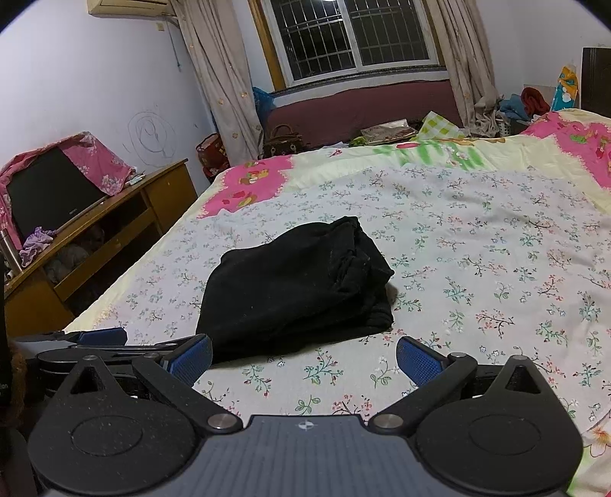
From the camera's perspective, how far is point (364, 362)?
0.936 ft

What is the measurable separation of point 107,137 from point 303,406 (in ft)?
5.89

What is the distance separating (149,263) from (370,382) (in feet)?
2.03

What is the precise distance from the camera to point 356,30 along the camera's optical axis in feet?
5.38

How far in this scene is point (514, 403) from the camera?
5.2cm

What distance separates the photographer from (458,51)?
1348 millimetres

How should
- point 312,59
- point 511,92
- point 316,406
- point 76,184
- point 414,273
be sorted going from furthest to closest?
point 312,59, point 511,92, point 76,184, point 414,273, point 316,406

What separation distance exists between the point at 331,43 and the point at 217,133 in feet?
4.01

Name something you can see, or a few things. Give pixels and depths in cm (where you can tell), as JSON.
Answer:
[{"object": "cloth-draped screen", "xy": [50, 190]}, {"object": "wooden desk", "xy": [126, 213], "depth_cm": 109.4}]

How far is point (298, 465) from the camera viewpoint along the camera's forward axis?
0.141 feet

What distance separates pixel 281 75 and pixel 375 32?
86.5cm

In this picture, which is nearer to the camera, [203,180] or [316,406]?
[316,406]

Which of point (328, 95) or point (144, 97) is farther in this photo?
point (328, 95)

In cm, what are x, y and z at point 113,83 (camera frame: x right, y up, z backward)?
(-123.9, 115.9, -117.1)

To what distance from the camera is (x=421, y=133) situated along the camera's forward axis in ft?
5.30

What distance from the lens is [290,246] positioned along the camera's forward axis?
39.8 cm

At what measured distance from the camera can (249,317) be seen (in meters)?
0.31

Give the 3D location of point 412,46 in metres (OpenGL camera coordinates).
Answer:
(0.813, 1.732, -1.611)
